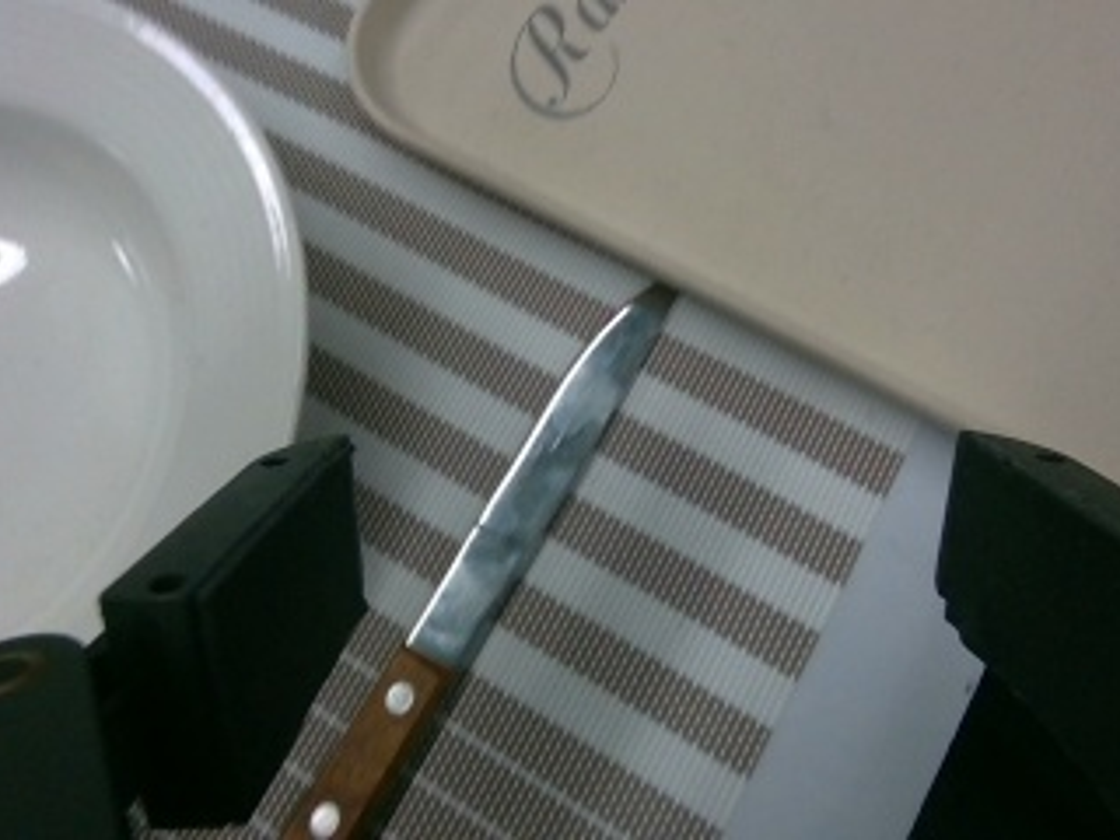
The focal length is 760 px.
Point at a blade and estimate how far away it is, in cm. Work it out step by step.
Position in the image: (505, 537)
Opposite edges: (435, 655), (658, 287)
Apparent span = √((658 − 435)² + (655 − 287)²) = 430 px
True span ≈ 10.2 cm
Distance from the camera = focal length × true span ÷ apparent span = 760 × 10.2 ÷ 430 = 18.0 cm
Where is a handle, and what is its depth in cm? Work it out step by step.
Position in the image: (393, 722)
Opposite edges: (344, 739), (397, 773)
Apparent span = √((397 − 344)² + (773 − 739)²) = 63 px
True span ≈ 1.3 cm
Distance from the camera = focal length × true span ÷ apparent span = 760 × 1.3 ÷ 63 = 15.7 cm
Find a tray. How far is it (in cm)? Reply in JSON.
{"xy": [995, 190], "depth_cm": 18.8}
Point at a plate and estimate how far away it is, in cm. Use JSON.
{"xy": [78, 292], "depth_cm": 19.5}
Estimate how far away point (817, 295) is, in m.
0.18
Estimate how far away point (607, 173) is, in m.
0.20
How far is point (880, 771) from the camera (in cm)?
16.0
